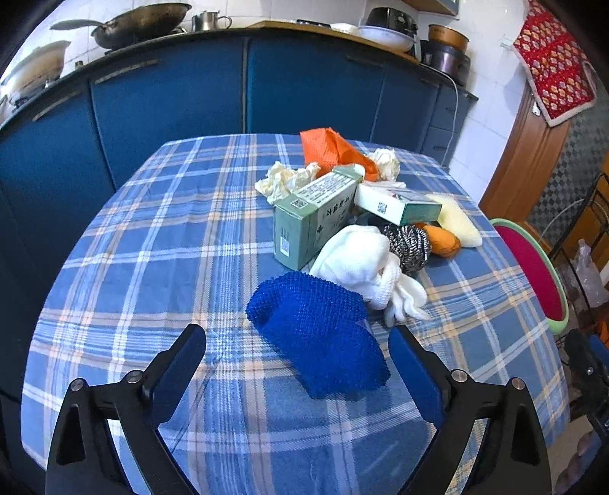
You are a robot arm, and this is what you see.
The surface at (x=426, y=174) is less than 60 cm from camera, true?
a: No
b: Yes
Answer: b
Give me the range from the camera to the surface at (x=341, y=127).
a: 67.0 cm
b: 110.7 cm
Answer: a
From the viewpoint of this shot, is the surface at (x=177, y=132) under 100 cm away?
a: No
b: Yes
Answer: b
